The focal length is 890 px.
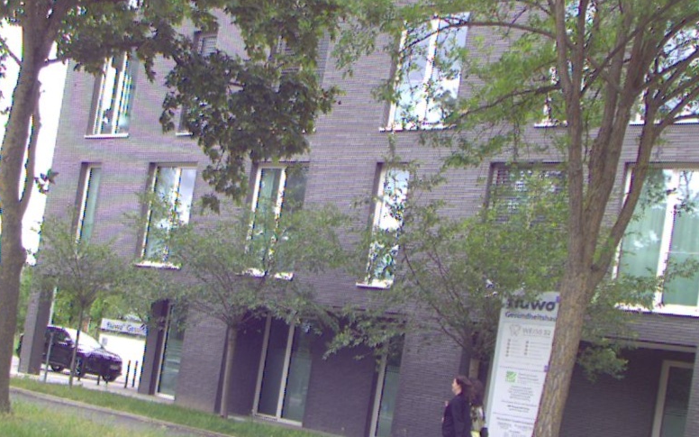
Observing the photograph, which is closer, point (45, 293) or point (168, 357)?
point (45, 293)

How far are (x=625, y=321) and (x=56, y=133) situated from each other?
18.2 metres

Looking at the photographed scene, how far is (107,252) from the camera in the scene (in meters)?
20.7

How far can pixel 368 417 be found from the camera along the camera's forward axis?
21.0 m

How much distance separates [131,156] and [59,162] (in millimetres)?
3000

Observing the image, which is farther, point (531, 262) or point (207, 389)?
point (207, 389)

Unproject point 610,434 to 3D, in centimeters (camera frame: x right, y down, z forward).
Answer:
(524, 423, 1825)

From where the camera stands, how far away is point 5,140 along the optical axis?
11.7m

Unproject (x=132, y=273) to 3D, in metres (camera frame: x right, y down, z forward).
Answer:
(-5.22, 1.24, 21.00)

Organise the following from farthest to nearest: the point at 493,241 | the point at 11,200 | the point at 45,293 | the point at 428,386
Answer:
the point at 45,293
the point at 428,386
the point at 493,241
the point at 11,200

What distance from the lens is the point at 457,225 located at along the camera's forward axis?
16.4 meters

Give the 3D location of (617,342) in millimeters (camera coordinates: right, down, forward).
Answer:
(4427, 2031, 15266)

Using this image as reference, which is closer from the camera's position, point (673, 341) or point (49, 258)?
point (673, 341)

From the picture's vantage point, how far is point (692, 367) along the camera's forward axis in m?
18.1

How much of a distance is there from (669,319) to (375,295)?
536 cm

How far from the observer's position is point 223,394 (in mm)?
21678

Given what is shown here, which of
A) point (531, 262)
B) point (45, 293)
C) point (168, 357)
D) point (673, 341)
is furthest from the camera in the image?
point (168, 357)

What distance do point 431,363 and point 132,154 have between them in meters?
10.7

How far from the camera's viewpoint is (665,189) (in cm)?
1017

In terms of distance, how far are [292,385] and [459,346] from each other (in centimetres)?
844

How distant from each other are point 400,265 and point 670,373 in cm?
626

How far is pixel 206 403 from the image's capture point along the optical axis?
21.6 meters

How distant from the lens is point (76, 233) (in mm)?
21850
